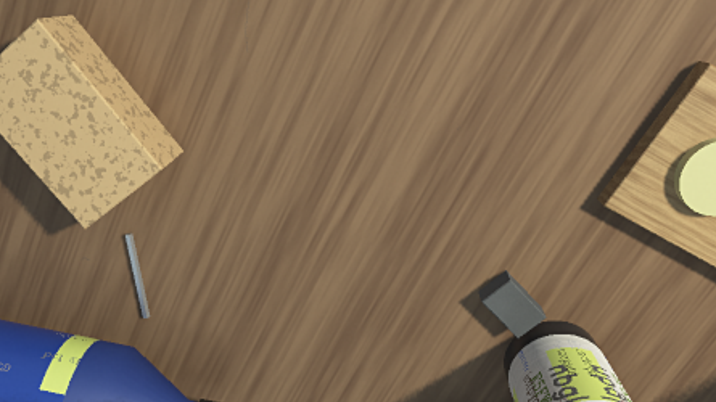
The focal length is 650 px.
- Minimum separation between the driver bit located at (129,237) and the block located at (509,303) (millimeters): 184
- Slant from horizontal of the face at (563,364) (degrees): 90
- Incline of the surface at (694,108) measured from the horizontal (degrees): 0
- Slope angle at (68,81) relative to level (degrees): 0
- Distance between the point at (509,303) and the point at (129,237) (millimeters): 204
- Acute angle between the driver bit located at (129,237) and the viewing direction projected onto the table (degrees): 9
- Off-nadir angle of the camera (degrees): 18
